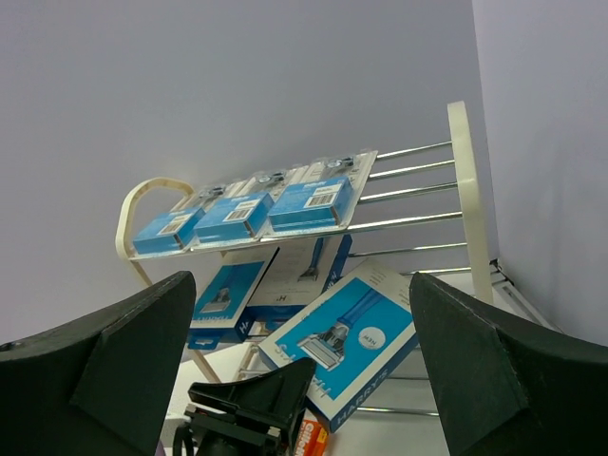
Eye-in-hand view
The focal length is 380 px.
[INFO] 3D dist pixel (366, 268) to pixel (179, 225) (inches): 10
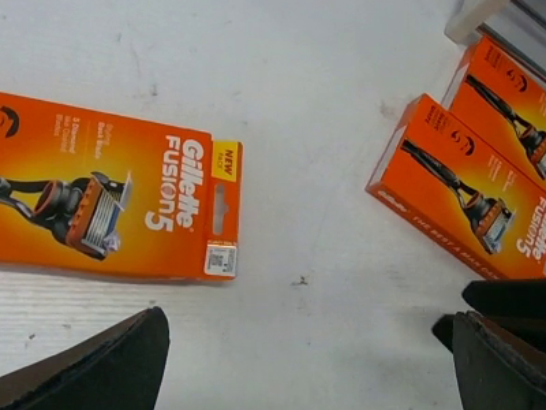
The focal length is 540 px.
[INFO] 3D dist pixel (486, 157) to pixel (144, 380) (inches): 16
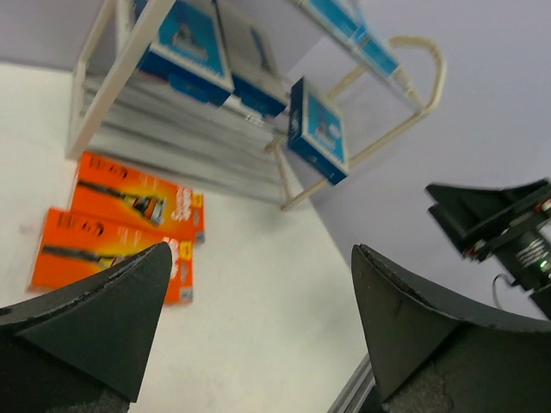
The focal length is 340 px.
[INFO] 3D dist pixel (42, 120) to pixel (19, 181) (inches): 4
